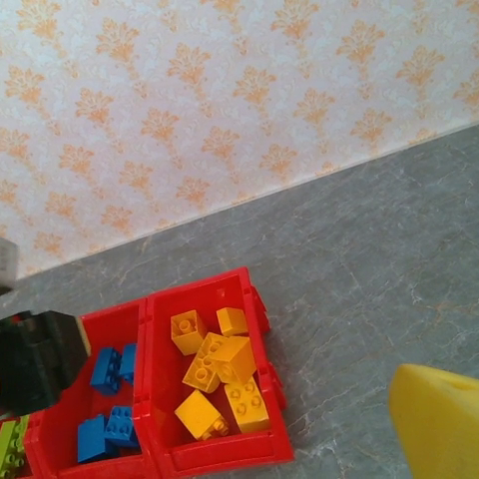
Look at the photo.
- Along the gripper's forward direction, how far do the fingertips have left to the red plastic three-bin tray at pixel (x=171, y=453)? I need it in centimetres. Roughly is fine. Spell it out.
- Sixteen centimetres
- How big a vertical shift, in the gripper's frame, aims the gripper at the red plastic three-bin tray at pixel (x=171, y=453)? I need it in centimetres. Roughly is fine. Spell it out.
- Twenty-five centimetres down
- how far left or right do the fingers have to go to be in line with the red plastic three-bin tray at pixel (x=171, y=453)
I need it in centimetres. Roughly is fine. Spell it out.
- Two centimetres left
